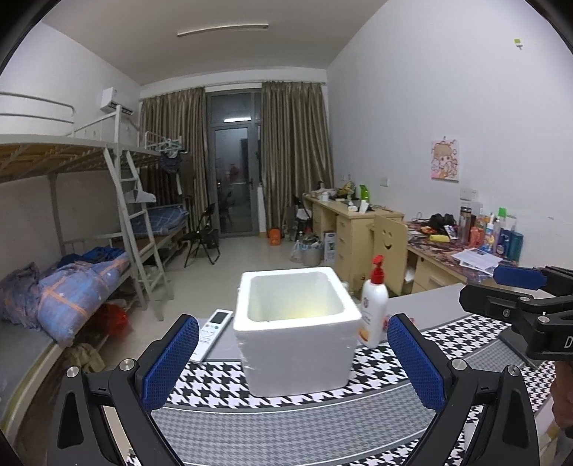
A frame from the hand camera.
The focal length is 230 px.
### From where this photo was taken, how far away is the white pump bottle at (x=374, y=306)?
approx. 391 millimetres

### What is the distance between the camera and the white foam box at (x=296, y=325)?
approx. 276 millimetres

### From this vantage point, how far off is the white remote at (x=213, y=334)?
approx. 452 millimetres

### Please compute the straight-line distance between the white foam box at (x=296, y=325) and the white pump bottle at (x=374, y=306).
approx. 193 millimetres

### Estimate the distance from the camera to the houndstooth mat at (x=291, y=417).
approx. 269 millimetres

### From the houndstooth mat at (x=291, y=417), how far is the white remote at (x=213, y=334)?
approx. 257 millimetres

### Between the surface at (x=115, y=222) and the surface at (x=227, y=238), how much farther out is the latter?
approx. 1409 millimetres

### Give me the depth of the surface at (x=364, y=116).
approx. 2444 millimetres

